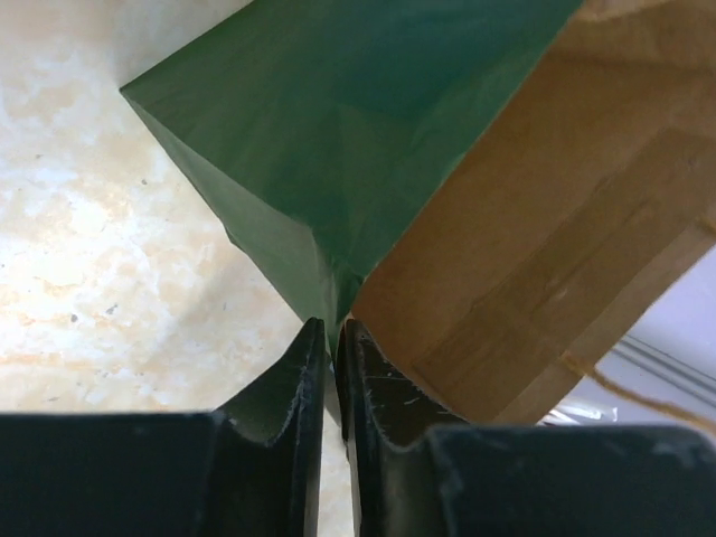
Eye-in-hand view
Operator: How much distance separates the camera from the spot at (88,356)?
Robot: By my estimate, the spot at (88,356) is 34.9 centimetres from the camera.
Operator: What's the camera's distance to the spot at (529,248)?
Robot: The depth of the spot at (529,248) is 21.0 centimetres.
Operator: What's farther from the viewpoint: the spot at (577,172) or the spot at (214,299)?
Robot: Measured from the camera, the farther of the spot at (577,172) and the spot at (214,299) is the spot at (214,299).
